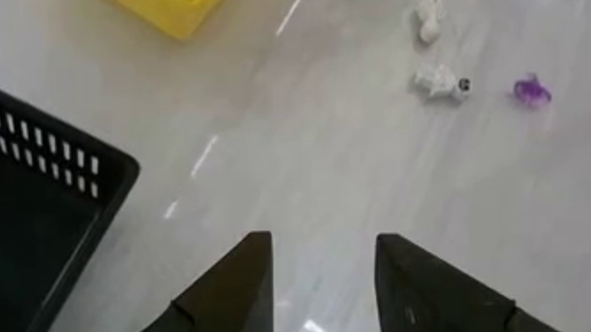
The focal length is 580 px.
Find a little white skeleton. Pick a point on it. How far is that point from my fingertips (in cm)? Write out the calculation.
Where the fingertips would meet: pixel (327, 259), depth ≈ 11.0 cm
Little white skeleton: pixel (433, 79), depth ≈ 34.0 cm
Forward = object depth - fingertip depth = 34.0 - 11.0 = 23.0 cm
Right of the fingertips ≈ 8.4 cm
Down from the fingertips ≈ -6.6 cm
Straight-line distance = √(forward² + right² + down²) = √(23.0² + 8.4² + (-6.6)²) = 25.4 cm
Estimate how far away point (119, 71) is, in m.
0.313
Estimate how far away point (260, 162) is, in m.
0.309
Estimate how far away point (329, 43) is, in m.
0.345
